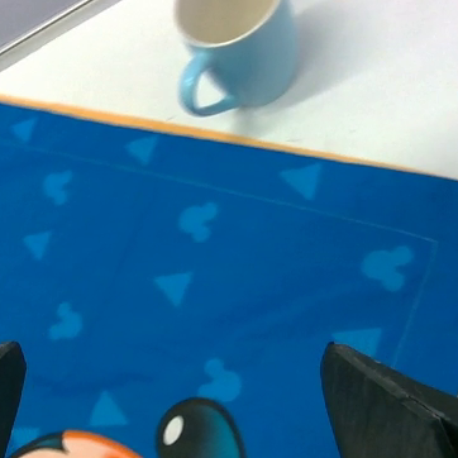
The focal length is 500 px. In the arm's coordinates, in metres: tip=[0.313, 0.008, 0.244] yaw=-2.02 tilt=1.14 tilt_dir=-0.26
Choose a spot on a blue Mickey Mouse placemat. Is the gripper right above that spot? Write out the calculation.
Blue Mickey Mouse placemat: at (161, 267)
Going straight down, the gripper lands at: (299, 385)
Error right in the picture ≈ -0.110 m
Error up in the picture ≈ 0.101 m
Picture right, in the arm's axes = (cos(yaw), sin(yaw)) = (cos(-2.02), sin(-2.02)) = (-0.434, -0.901)
Picture up, in the arm's axes = (-sin(yaw), cos(yaw)) = (0.901, -0.434)
Move = error right * picture right + error up * picture up = -0.110 * (-0.434, -0.901) + 0.101 * (0.901, -0.434) = (0.139, 0.055) m
Target = tip + move = (0.313, 0.008) + (0.139, 0.055) = (0.452, 0.063) m
Distance to move = sqrt(0.139^2 + 0.055^2) = 0.149 m
Lined up (within 0.02 m)? 0.149 >= 0.02, so no
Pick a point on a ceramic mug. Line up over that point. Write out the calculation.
Ceramic mug: at (237, 23)
Going straight down, the gripper lands at: (299, 385)
Error right in the picture ≈ -0.016 m
Error up in the picture ≈ 0.263 m
Picture right, in the arm's axes = (cos(yaw), sin(yaw)) = (cos(-2.02), sin(-2.02)) = (-0.434, -0.901)
Picture up, in the arm's axes = (-sin(yaw), cos(yaw)) = (0.901, -0.434)
Move = error right * picture right + error up * picture up = -0.016 * (-0.434, -0.901) + 0.263 * (0.901, -0.434) = (0.244, -0.100) m
Target = tip + move = (0.313, 0.008) + (0.244, -0.100) = (0.557, -0.092) m
Distance to move = sqrt(0.244^2 + (-0.100)^2) = 0.264 m
Already lined up (within 0.02 m)? 0.264 >= 0.02, so no
